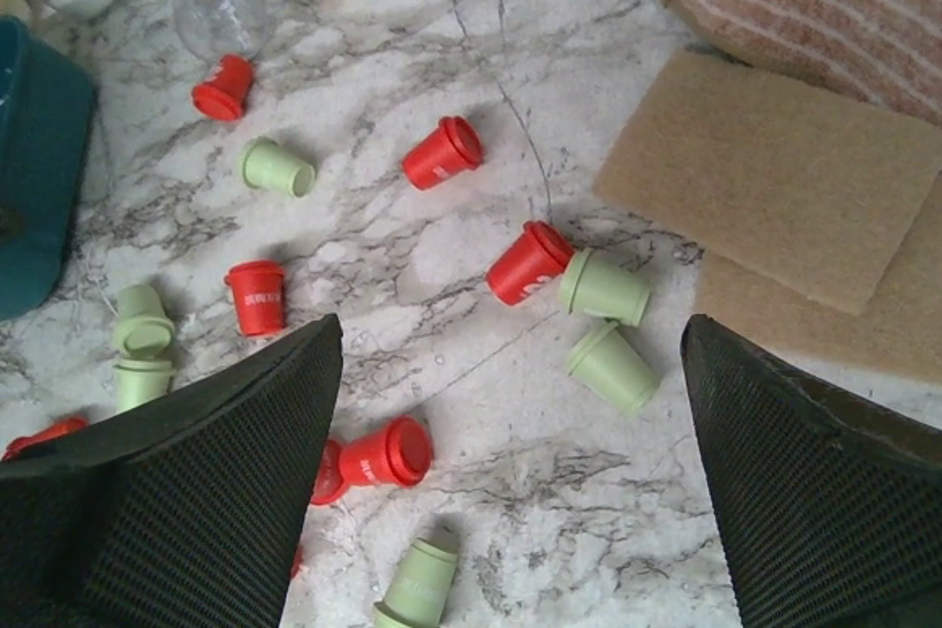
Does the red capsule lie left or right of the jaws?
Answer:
left
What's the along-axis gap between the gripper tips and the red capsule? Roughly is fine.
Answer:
150 mm
